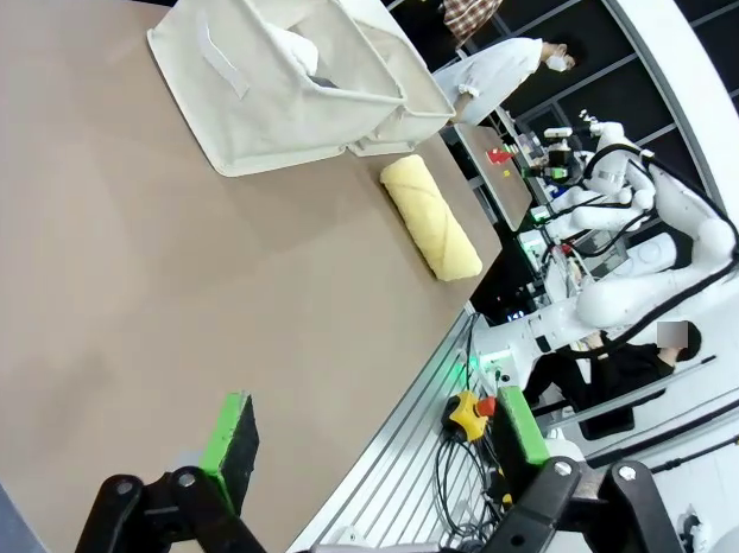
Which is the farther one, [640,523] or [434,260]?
[434,260]

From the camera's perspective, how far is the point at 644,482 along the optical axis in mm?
85

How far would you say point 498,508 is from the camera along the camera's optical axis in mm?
839

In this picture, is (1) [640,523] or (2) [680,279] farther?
(2) [680,279]

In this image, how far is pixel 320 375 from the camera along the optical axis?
41.3 cm

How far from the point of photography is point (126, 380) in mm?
259

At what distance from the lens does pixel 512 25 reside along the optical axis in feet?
12.970

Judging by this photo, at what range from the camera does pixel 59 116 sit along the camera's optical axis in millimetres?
284

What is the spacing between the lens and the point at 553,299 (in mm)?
2087

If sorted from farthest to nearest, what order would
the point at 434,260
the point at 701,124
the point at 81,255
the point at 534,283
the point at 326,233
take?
the point at 701,124 → the point at 534,283 → the point at 434,260 → the point at 326,233 → the point at 81,255

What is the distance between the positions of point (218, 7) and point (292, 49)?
0.168 m

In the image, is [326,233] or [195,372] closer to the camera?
[195,372]

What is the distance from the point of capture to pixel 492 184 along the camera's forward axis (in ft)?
6.679

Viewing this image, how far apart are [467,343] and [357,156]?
58.5 cm

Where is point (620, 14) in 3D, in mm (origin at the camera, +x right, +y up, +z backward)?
(2507, 2626, -3208)

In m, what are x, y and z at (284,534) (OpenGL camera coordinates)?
(-0.068, -0.208, -0.299)

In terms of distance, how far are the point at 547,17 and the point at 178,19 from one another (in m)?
4.637

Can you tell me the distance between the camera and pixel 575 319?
3.139ft

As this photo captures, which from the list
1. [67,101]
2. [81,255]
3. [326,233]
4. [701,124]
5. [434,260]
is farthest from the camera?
[701,124]

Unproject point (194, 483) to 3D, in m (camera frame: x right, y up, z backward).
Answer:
(-0.045, -0.054, -0.096)

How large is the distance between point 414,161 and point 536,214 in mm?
2153

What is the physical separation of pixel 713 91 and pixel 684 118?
0.432m

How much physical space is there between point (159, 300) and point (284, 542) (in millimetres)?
217
